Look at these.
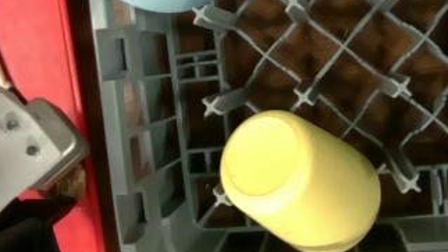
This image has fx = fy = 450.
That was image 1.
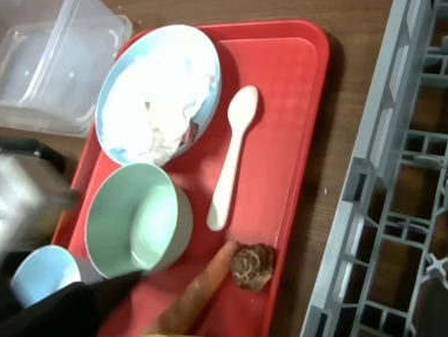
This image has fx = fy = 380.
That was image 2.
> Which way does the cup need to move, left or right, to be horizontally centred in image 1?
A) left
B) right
A
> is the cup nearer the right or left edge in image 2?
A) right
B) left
B
